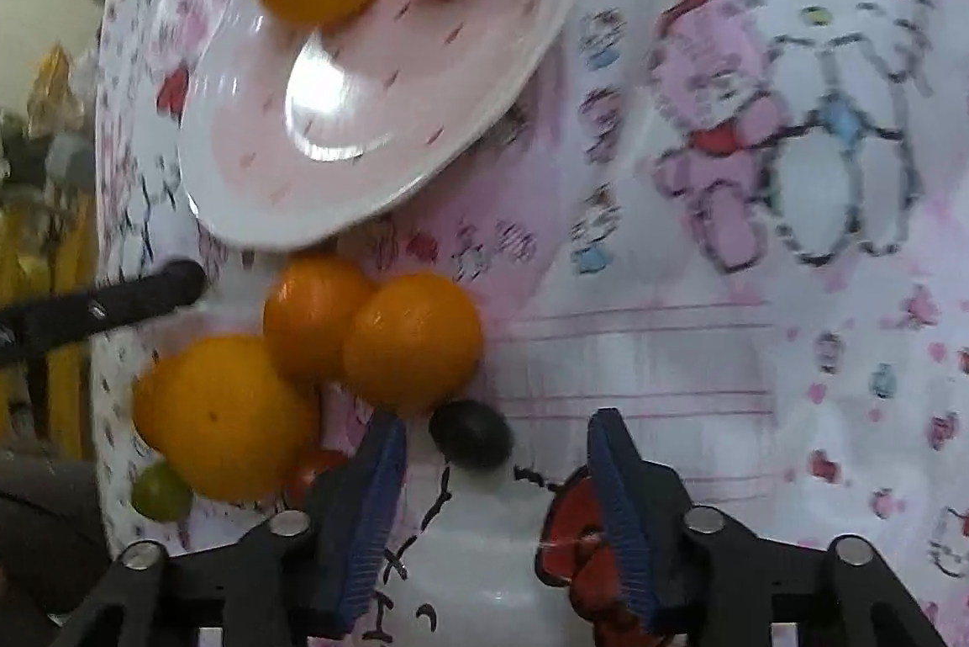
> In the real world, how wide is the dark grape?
about 2.5 cm
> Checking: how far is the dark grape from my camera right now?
about 14.1 cm
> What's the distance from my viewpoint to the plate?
about 19.5 cm
